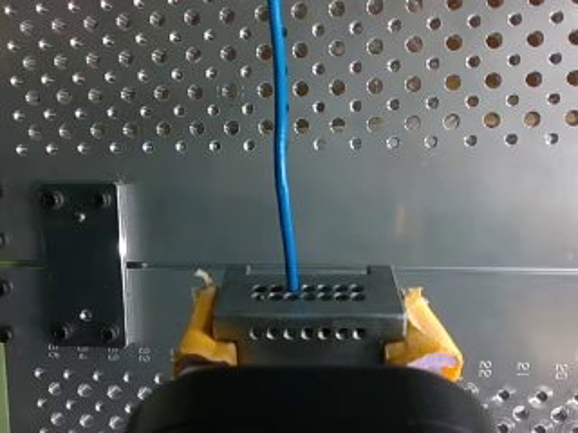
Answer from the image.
How far does the camera sit from the spot at pixel [367, 110]?
Options: 29.5cm | 43.5cm
29.5cm
So how far away from us is the spot at pixel [329, 87] in this picture?
Options: 48.3cm | 29.7cm | 78.6cm | 127.9cm
29.7cm
I want to know how far the spot at pixel [344, 114] is from the camera.
Options: 68.6cm | 104.2cm | 29.7cm | 45.1cm
29.7cm
Tell me how far into the scene the spot at pixel [519, 222] sits, measured from the camera.
Options: 48.5cm | 10.1cm | 17.0cm | 28.7cm
28.7cm
the camera and the spot at pixel [313, 152] more than 15cm apart?
Options: No | Yes
Yes
What depth would a depth sensor at the camera report for the spot at pixel [483, 82]?
Options: 3.4cm | 6.9cm | 14.0cm | 28.3cm
28.3cm
depth from camera for the spot at pixel [371, 38]
Options: 29.1cm | 76.6cm | 47.2cm | 124.4cm
29.1cm
